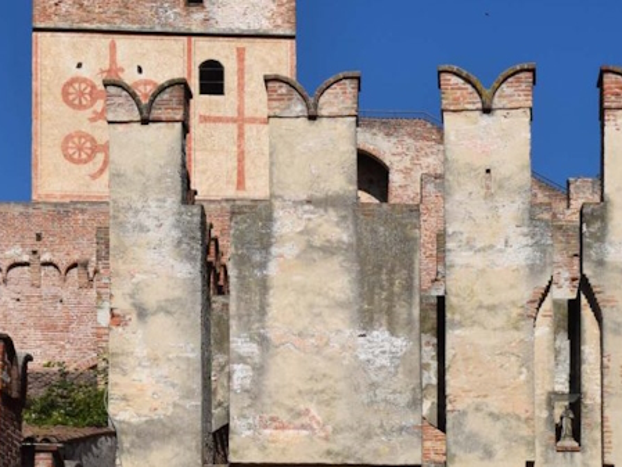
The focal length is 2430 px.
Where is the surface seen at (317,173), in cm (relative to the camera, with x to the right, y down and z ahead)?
(6, -51, 2098)

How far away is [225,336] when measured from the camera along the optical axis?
20.8 metres

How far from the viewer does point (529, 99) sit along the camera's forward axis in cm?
2089

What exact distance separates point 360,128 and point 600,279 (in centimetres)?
2955

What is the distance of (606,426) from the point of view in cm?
2007

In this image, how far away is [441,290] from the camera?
22.0 metres

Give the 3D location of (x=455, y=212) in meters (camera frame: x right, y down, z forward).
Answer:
(1.23, -0.18, 20.75)

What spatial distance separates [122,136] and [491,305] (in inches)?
139

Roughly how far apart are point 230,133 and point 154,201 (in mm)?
26791

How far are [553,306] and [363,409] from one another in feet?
6.35

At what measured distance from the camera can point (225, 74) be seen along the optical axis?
1893 inches

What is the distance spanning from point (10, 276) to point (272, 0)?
7.89m

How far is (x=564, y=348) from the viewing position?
21.2 m

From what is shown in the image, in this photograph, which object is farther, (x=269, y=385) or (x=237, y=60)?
(x=237, y=60)

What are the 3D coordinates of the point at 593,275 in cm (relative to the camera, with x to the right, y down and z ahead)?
(238, 35, 2046)

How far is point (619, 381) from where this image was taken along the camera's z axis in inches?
793

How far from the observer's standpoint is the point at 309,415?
67.2ft

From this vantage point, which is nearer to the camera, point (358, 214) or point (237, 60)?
point (358, 214)

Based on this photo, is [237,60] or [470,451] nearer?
[470,451]

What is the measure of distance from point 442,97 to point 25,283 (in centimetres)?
2438

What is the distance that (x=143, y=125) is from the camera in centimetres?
2126
